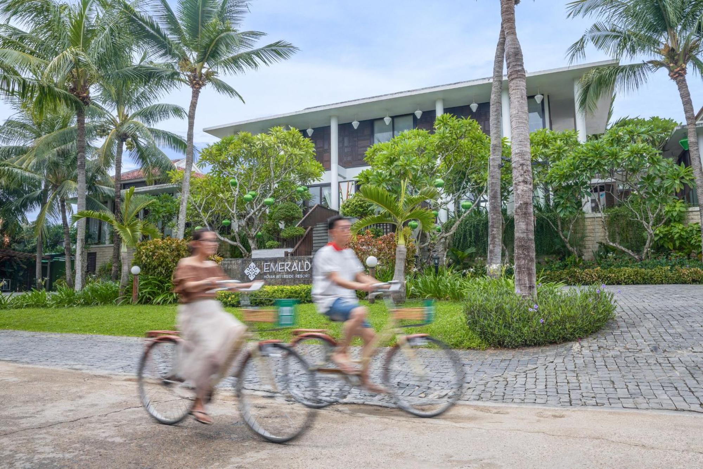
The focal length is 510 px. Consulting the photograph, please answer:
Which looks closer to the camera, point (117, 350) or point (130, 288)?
point (117, 350)

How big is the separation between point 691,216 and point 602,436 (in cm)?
1693

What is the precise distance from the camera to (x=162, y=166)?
26797 millimetres

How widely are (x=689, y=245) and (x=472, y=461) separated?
1673 centimetres

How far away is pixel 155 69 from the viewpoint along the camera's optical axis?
1828 centimetres

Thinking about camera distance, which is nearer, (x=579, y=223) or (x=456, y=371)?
(x=456, y=371)

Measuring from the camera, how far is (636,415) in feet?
15.0

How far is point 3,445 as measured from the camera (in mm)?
3762

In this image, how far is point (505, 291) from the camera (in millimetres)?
8641

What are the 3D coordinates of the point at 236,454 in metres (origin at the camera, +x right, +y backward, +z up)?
(-0.82, -3.61, -1.56)

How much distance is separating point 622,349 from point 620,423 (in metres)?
2.98

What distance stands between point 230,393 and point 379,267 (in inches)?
375

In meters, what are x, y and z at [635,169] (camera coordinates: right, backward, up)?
(9.20, -16.47, 2.10)

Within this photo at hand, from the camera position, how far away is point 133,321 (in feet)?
40.4

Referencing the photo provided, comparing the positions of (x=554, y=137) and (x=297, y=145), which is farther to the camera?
(x=297, y=145)

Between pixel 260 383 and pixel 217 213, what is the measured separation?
65.5ft

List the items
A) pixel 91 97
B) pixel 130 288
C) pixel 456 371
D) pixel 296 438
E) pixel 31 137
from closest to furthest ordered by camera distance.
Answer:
1. pixel 296 438
2. pixel 456 371
3. pixel 130 288
4. pixel 91 97
5. pixel 31 137

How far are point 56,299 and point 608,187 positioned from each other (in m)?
21.8

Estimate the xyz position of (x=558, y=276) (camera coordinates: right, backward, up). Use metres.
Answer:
(6.85, -16.83, -1.37)

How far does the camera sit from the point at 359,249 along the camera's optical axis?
1495cm

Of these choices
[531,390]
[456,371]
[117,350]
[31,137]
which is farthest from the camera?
[31,137]

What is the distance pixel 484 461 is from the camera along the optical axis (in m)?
3.39

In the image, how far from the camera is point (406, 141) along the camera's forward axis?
653 inches
